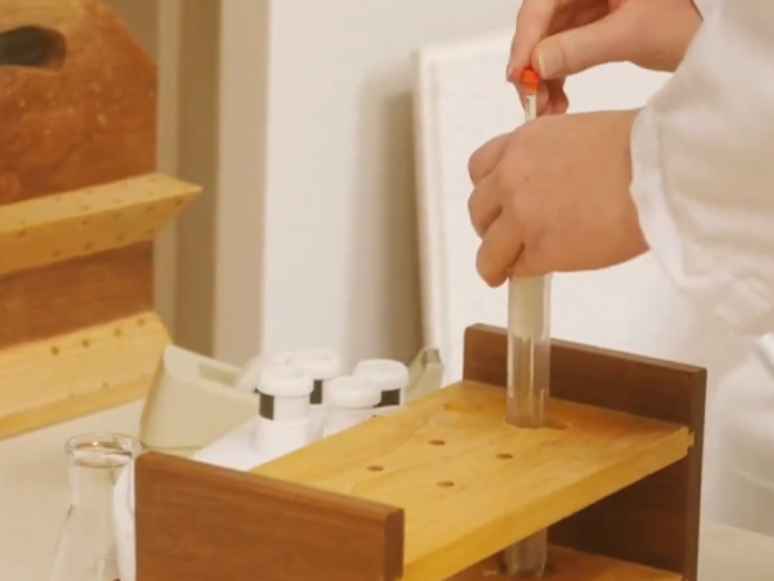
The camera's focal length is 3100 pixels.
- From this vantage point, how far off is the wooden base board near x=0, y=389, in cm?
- The distance from the camera to the wooden base board near x=0, y=389 is 222.2 cm.
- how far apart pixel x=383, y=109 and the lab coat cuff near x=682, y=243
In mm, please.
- Between pixel x=383, y=109 and the lab coat cuff near x=682, y=243, the distance is 906 mm.
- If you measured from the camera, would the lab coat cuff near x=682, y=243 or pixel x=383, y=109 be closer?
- When the lab coat cuff near x=682, y=243 and pixel x=383, y=109 are compared by distance to the camera, the closer is the lab coat cuff near x=682, y=243.
